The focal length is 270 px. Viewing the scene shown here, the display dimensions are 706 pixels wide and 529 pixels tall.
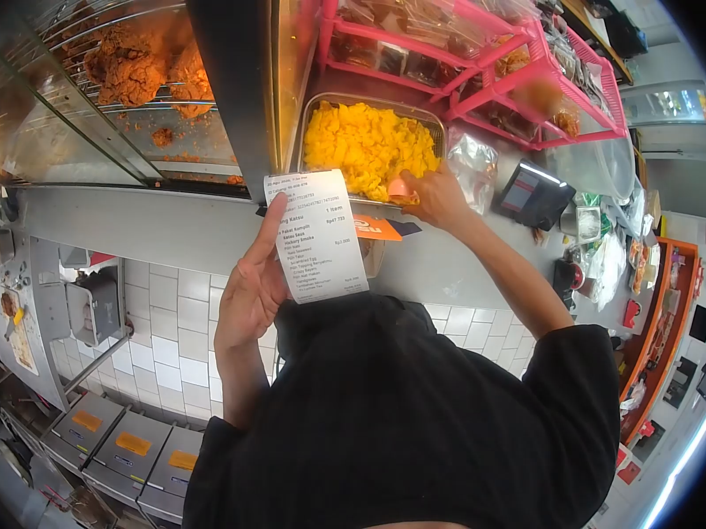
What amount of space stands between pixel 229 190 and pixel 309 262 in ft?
0.792

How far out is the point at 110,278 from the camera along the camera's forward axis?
107.5 centimetres

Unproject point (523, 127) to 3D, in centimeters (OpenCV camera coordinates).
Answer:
(44.6, -34.6, 53.2)

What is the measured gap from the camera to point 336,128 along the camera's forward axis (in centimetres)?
47.6

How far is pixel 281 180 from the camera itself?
25.4 centimetres

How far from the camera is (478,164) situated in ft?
1.892

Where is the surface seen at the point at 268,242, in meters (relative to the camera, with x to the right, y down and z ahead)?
(-0.075, -0.019, 0.232)

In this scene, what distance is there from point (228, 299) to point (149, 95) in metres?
0.238

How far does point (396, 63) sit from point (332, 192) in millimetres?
462

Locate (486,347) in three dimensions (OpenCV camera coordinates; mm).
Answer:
(938, 575, 1674)

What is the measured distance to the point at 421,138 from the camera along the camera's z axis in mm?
511

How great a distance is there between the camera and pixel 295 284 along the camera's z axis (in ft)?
0.901

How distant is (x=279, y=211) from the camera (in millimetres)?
242

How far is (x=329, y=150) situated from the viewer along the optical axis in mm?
478

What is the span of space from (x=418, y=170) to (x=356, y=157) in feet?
0.442

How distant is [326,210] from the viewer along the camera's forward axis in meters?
0.251

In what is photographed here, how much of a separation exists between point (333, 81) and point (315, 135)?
202mm
